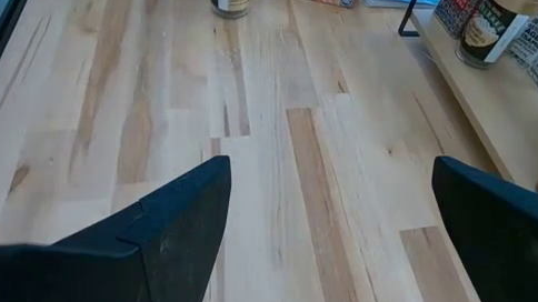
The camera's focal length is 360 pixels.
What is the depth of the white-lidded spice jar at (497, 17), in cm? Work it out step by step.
Real size ≈ 5.4 cm
Endpoints: (480, 2), (515, 33)
Size in pixels = √((515 - 480)² + (33 - 2)²) = 47 px
Depth = focal length · real size / size in pixels = 360 · 5.4 / 47 = 41.4 cm
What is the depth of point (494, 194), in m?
0.08
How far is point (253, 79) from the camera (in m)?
0.45
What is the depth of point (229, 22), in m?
0.51
